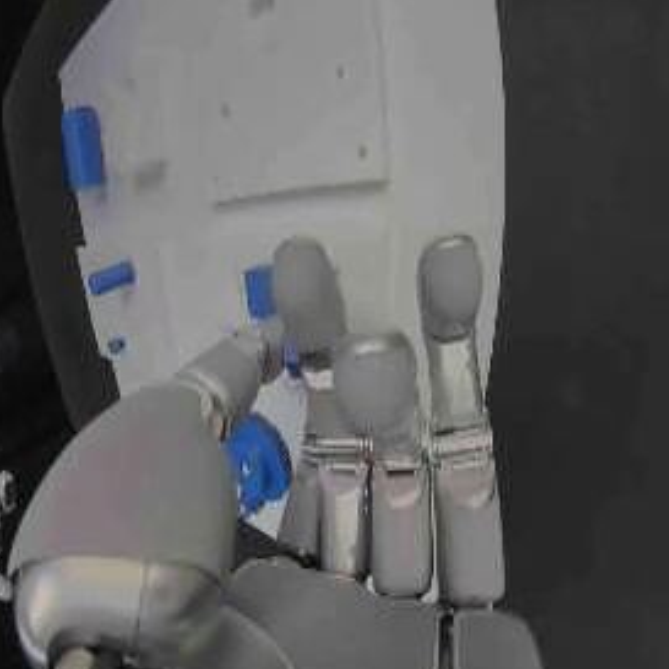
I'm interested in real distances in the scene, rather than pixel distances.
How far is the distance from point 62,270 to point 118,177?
227 millimetres

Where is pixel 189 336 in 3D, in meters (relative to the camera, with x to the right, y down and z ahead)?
(-0.107, 0.000, 0.231)

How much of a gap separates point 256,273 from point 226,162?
0.187ft

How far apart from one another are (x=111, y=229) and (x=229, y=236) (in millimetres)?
152

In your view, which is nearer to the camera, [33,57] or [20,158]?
[33,57]

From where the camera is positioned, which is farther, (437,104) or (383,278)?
(383,278)

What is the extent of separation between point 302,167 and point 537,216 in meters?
0.105

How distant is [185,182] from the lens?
0.195 meters

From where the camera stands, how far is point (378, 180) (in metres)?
0.139

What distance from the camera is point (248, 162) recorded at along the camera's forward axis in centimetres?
16.4

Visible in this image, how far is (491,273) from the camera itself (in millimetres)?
136

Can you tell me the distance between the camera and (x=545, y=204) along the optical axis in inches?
4.76

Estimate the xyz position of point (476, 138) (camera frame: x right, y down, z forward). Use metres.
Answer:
(0.060, -0.063, 0.124)

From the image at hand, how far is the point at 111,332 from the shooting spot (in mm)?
273

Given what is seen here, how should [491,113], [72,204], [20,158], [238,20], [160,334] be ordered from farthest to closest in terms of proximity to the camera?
[20,158]
[72,204]
[160,334]
[238,20]
[491,113]

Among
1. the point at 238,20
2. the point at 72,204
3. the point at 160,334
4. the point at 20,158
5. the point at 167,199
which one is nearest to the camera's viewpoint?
the point at 238,20

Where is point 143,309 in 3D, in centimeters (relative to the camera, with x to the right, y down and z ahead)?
(-15.3, -1.8, 23.8)

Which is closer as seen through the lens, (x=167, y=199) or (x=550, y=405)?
(x=550, y=405)

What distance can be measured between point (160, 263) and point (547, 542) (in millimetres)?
292

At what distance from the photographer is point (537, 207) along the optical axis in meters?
0.123

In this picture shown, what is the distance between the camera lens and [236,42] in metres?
0.148

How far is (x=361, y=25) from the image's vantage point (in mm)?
123

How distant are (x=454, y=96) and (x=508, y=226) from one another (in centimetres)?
4.7
